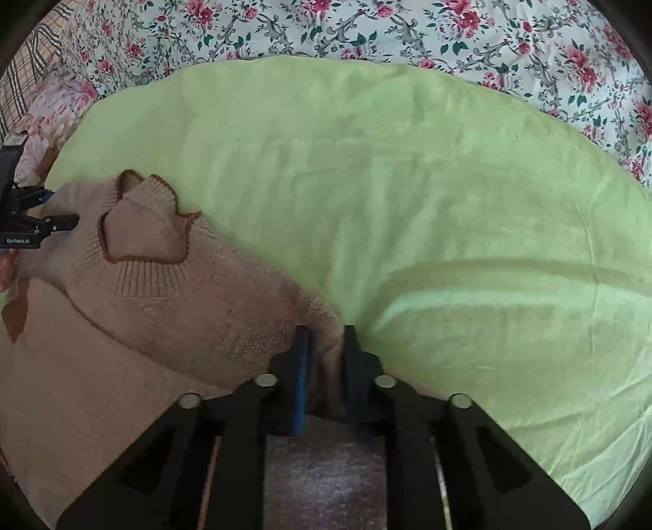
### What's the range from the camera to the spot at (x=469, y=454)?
~4.5 centimetres

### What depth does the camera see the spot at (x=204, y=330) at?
~12.3 centimetres

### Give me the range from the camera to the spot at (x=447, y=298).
~11.3 centimetres

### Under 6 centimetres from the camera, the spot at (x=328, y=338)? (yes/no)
no

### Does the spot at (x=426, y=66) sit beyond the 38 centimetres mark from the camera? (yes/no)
no

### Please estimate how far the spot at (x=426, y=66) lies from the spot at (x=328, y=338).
~24.7 centimetres

